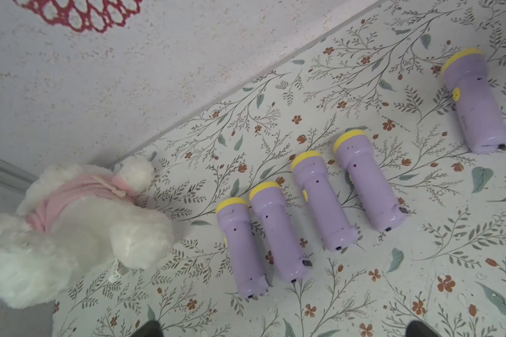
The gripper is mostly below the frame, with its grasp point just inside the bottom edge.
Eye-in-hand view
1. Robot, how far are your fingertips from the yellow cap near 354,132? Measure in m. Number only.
0.260
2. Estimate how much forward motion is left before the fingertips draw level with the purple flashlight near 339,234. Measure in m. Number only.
0.167
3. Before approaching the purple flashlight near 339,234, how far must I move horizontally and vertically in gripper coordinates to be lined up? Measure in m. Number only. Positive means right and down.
(0.056, 0.079)
